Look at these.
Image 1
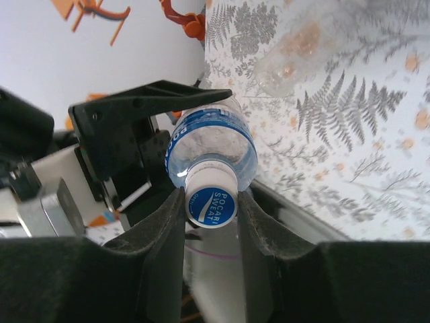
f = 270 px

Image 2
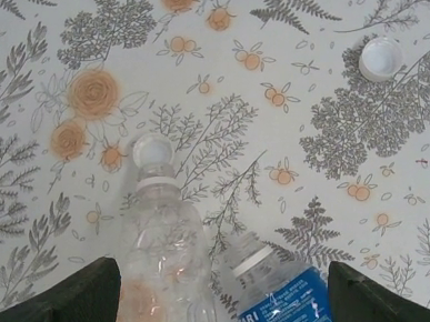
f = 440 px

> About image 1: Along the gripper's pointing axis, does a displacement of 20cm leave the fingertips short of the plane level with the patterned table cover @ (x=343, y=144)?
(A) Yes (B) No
(B)
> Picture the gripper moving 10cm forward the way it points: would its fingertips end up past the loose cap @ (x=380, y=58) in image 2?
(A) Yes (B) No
(B)
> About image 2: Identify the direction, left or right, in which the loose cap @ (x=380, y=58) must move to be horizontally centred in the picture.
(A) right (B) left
(B)
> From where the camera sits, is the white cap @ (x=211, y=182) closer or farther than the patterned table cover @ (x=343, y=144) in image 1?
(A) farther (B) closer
(B)
